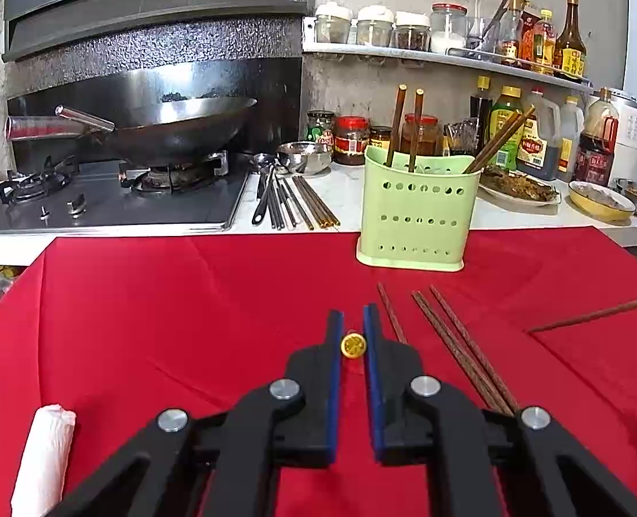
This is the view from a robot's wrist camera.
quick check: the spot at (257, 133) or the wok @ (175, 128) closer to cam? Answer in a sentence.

In this photo, of the spot at (257, 133) and the wok @ (175, 128), the one closer to the camera is the wok @ (175, 128).

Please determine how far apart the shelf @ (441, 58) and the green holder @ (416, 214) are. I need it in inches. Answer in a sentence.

The real-world distance between the shelf @ (441, 58) and the green holder @ (416, 214) is approximately 19.3 in.

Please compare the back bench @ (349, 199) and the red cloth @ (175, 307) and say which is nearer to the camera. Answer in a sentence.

Comparing how far the back bench @ (349, 199) and the red cloth @ (175, 307) are from the camera, the nearer is the red cloth.

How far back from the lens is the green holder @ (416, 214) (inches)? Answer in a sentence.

The distance from the camera to the green holder @ (416, 214) is 16.0 in.

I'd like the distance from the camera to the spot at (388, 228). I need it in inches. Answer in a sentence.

The spot at (388, 228) lies at roughly 16.6 in from the camera.

